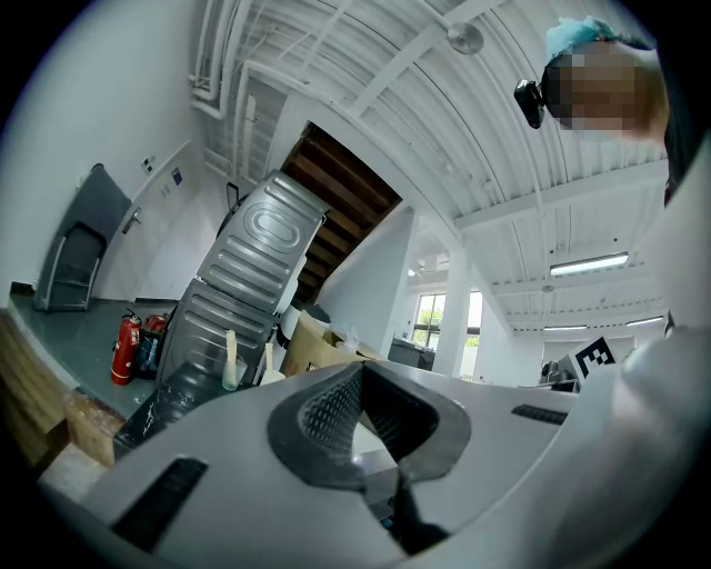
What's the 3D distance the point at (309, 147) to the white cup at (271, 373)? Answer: ~188 cm
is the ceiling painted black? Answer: no, it's white
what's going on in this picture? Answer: it's a fisheye view from a gripper inside a white-walled room with stacked grey ribbed metal panels, a red fire extinguisher on the floor, and a person with a blurred face at the upper right.
